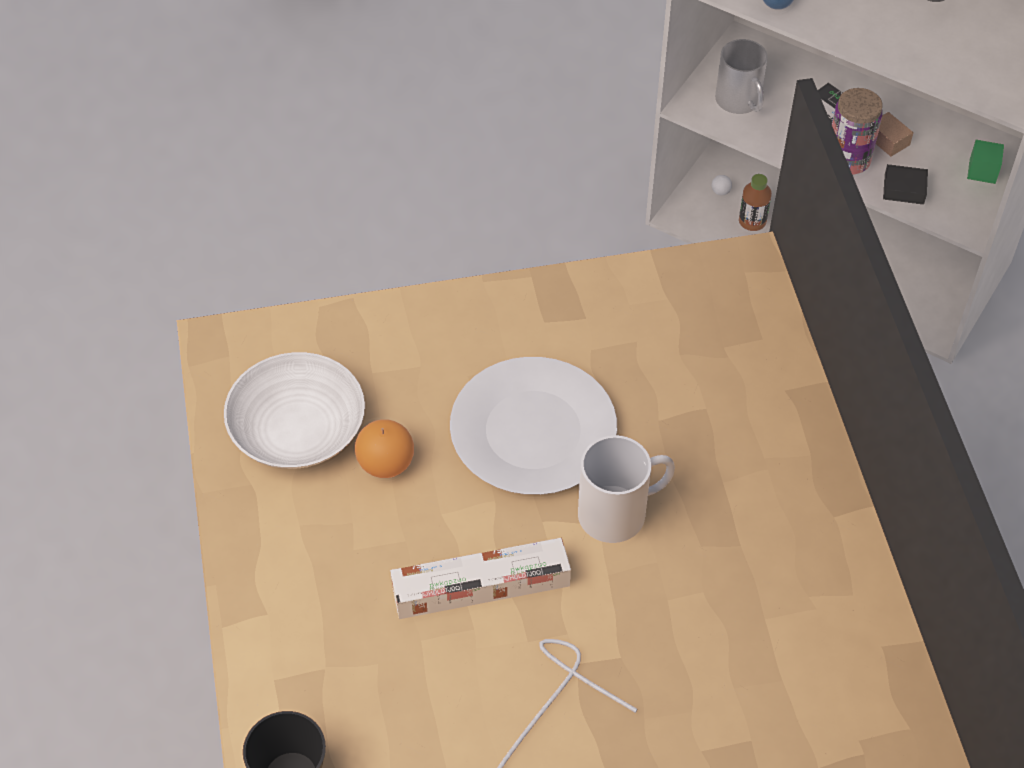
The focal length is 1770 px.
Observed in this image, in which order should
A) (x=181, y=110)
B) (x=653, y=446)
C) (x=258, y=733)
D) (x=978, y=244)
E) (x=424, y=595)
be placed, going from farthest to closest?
1. (x=181, y=110)
2. (x=978, y=244)
3. (x=653, y=446)
4. (x=424, y=595)
5. (x=258, y=733)

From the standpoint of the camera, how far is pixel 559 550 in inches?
80.46

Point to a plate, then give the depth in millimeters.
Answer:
(530, 423), 2191 millimeters

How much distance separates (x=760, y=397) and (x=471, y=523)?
404 millimetres

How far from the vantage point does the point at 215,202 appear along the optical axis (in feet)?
11.312

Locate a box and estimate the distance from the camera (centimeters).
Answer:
(480, 578), 202.2 centimeters

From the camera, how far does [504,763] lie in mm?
1928

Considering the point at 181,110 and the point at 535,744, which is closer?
the point at 535,744

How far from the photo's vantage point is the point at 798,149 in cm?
220.6

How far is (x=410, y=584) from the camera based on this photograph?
201.7 cm

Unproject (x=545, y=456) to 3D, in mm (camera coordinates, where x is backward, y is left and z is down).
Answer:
(-2162, -41, 88)

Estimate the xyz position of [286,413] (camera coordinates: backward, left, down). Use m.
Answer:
(-2.199, 0.280, 0.037)

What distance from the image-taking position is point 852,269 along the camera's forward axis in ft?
6.783

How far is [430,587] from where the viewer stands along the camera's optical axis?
201.5 centimetres

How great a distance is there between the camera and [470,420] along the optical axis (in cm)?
218.5

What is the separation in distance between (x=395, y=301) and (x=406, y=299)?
0.048ft

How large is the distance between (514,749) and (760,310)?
0.692 meters

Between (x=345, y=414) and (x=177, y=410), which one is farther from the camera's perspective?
(x=177, y=410)

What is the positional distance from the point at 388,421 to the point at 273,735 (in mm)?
413
